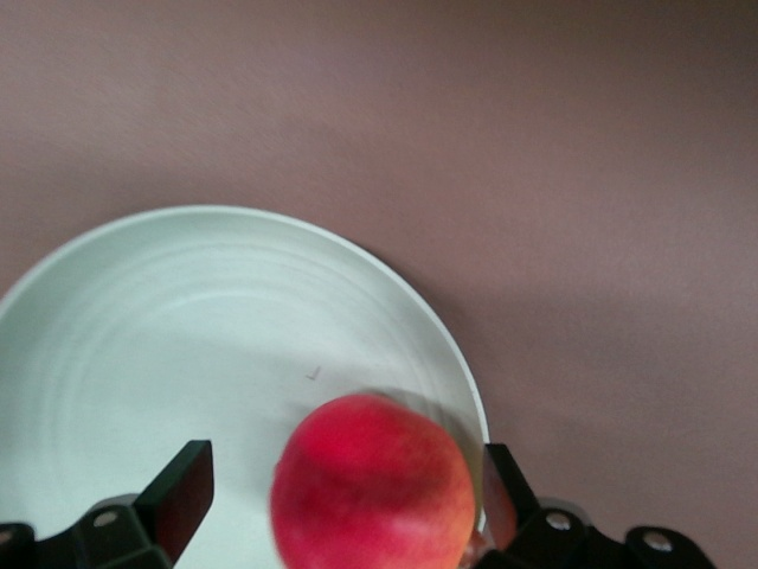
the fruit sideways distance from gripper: Right: 0.8 centimeters
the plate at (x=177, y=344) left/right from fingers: Left: 8.2 centimeters
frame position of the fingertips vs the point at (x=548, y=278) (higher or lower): Lower
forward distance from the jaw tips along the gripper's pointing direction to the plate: 4.7 centimeters
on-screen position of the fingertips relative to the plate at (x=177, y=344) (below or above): Below
